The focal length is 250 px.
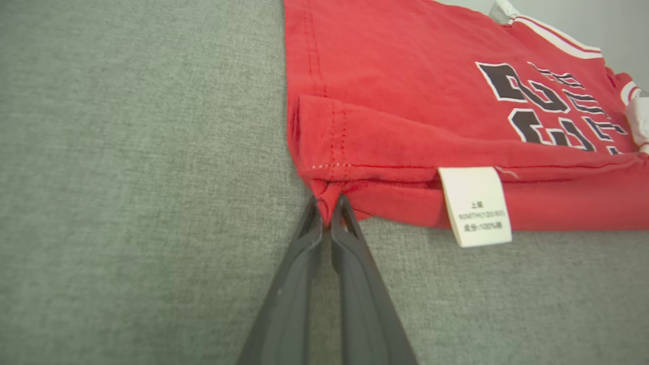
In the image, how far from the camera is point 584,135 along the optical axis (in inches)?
6.40

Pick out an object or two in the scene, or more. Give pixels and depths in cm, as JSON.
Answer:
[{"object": "white care label", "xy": [476, 205], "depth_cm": 9.3}]

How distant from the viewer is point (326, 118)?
9.7 centimetres

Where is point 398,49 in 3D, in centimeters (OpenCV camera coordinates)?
(4.7, -7.9, 15.3)

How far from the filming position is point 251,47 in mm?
125

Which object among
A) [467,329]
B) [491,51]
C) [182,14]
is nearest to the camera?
[467,329]

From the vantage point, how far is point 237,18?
0.134m

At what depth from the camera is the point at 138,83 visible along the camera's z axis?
99 millimetres

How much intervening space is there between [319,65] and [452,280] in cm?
11.4

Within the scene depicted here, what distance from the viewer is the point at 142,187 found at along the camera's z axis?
0.270ft

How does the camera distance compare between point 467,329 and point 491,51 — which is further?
point 491,51

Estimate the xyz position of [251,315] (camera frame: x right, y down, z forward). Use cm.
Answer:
(-2.2, 4.3, 7.5)

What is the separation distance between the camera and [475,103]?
146mm

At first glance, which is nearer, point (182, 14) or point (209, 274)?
point (209, 274)

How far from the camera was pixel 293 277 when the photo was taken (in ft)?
0.206

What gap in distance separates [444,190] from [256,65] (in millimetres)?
102

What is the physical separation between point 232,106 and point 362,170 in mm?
61
